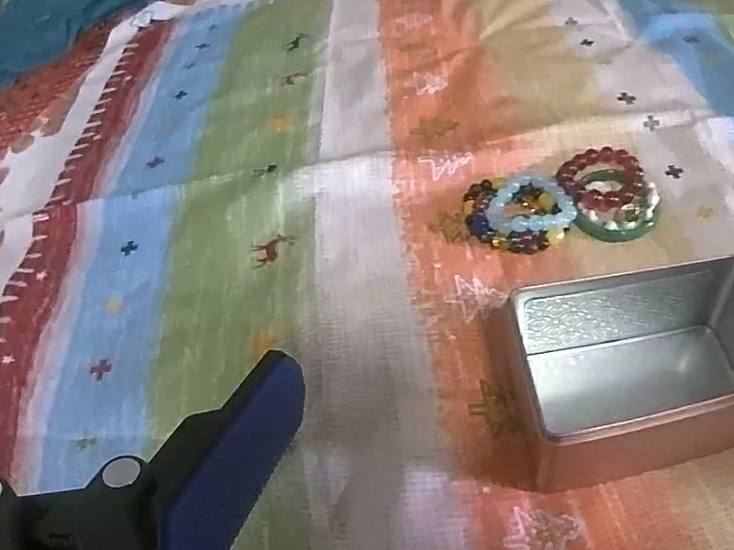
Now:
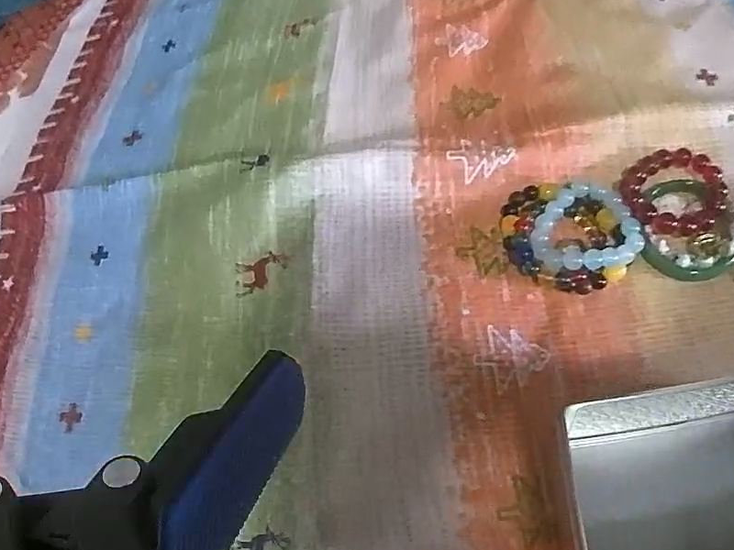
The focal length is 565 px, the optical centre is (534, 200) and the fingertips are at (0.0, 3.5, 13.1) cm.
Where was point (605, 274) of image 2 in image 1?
[547, 237]
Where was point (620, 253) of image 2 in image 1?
[558, 219]
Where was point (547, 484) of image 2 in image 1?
[509, 389]
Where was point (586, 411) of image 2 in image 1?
[539, 333]
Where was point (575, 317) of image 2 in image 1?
[525, 270]
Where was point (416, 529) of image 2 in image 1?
[402, 419]
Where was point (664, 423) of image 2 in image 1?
[604, 341]
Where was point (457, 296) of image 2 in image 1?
[430, 256]
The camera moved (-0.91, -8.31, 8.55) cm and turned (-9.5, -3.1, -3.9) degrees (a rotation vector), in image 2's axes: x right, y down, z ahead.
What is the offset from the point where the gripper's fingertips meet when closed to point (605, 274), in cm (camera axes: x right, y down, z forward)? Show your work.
Same point in image 1: (547, 237)
Lens distortion: small
Corrected for the turn = (547, 237) rotated by (9.5, 3.1, 3.9) degrees = (578, 145)
Parallax in y = 145 - 274 = -129 px
Pixels from centre = 145 - 200 = -55 px
Depth = (focal length × move down - pixels from centre × move ahead) / parallax = (565 × (-8.31) - (-55) × 8.55) / (-129) = (-4695.15 - (-470.25)) / (-129) = -4224.9 / (-129) = 32.8 cm
Right of the camera = (x - centre x) × depth / focal length = (605 - 534) × 32.8 / 565 = 4.1 cm
Down from the camera = (y - centre y) × depth / focal length = (274 - 200) × 32.8 / 565 = 4.3 cm
Offset = (right, down, depth) - fingertips = (4.1, 4.3, 32.8) - (0.0, 3.5, 13.1) = (4.1, 0.8, 19.7) cm
Between the fingers? no
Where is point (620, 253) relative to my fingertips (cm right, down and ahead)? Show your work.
Same point in image 1: (558, 219)
Lens distortion: small
Corrected for the turn = (558, 219) rotated by (9.5, 3.1, 3.9) degrees = (591, 127)
Parallax in y = 127 - 253 = -126 px
Pixels from centre = 127 - 200 = -73 px
Depth = (focal length × move down - pixels from centre × move ahead) / parallax = (565 × (-8.31) - (-73) × 8.55) / (-126) = (-4695.15 - (-624.15)) / (-126) = -4071 / (-126) = 32.3 cm
Right of the camera = (x - centre x) × depth / focal length = (620 - 534) × 32.3 / 565 = 4.9 cm
Down from the camera = (y - centre y) × depth / focal length = (253 - 200) × 32.3 / 565 = 3.0 cm
Offset = (right, down, depth) - fingertips = (4.9, 3.0, 32.3) - (0.0, 3.5, 13.1) = (4.9, -0.5, 19.2) cm
Between the fingers? no
